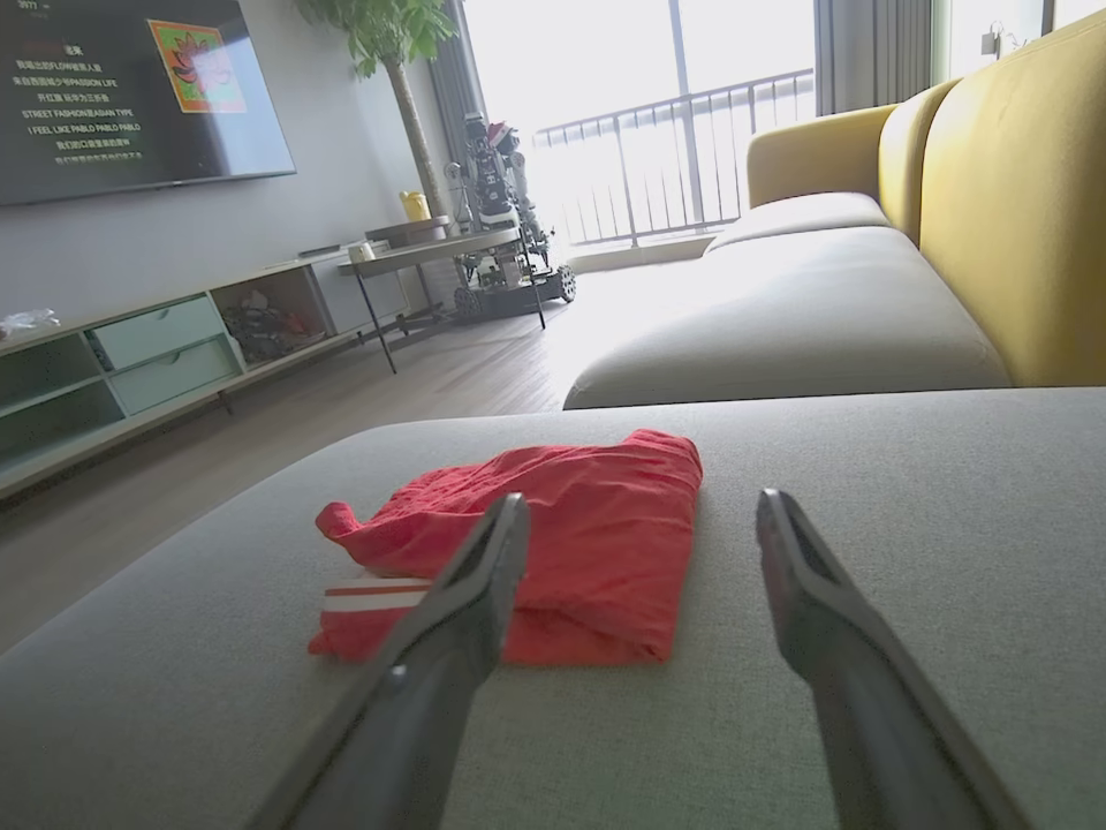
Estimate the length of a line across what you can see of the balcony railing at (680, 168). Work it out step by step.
Actual span ≈ 78.8 cm
Opposite edges: (665, 101), (694, 231)
Span in pixels = √((694 - 665)² + (231 - 101)²) = 133 px
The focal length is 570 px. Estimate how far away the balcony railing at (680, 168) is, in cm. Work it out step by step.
Distance from the camera = focal length × actual span / span in pixels = 570 × 78.8 / 133 = 337.7 cm
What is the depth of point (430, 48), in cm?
291.3
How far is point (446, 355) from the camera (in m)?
2.48
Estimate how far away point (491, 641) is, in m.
0.09
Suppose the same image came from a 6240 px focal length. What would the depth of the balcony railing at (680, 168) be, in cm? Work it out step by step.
Distance from the camera = focal length × actual span / span in pixels = 6240 × 78.8 / 133 = 3697.1 cm
